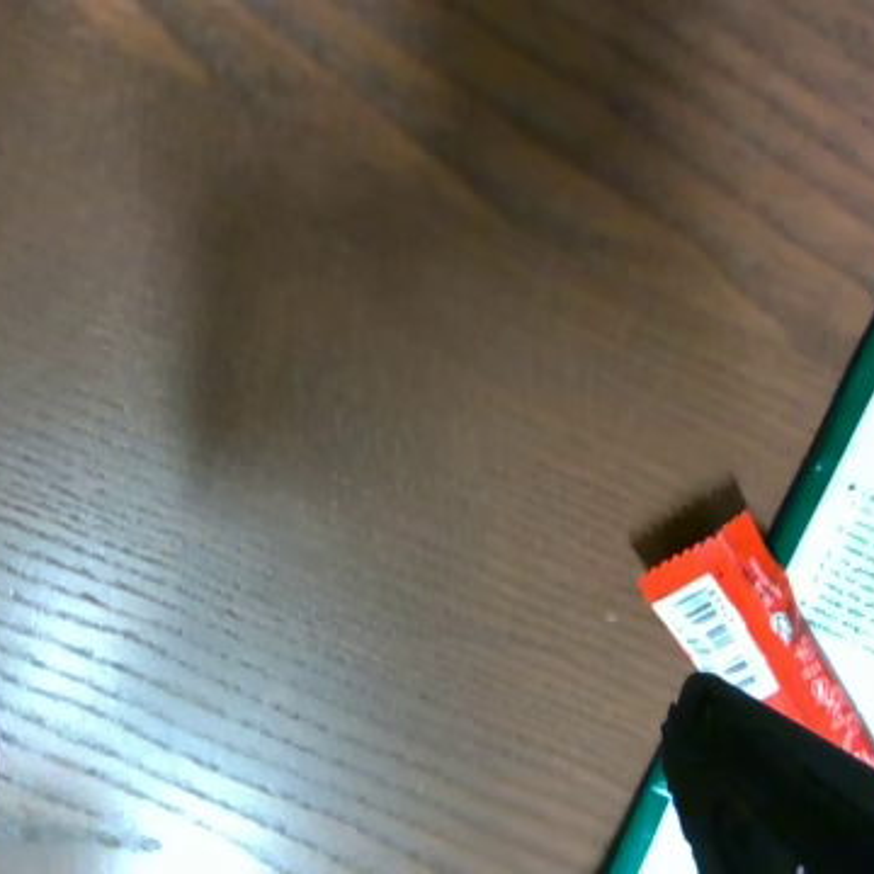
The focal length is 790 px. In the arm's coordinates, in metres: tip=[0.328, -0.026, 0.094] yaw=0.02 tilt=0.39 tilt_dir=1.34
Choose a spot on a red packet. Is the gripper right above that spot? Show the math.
Red packet: pixel (719, 593)
Spot straight below the gripper: (277, 538)
Error right in the picture ≈ 0.107 m
Error up in the picture ≈ -0.010 m
Picture right, in the arm's axes = (cos(yaw), sin(yaw)) = (cos(0.02), sin(0.02)) = (1.000, 0.020)
Picture up, in the arm's axes = (-sin(yaw), cos(yaw)) = (-0.020, 1.000)
Move = error right × picture right + error up × picture up = 0.107 × (1.000, 0.020) + (-0.010) × (-0.020, 1.000) = (0.107, -0.008) m
Target = tip + move = (0.328, -0.026) + (0.107, -0.008) = (0.435, -0.034) m
Distance to move = √(0.107² + (-0.008)²) = 0.107 m
Lined up (within 0.02 m)? 0.107 ≥ 0.02, so no
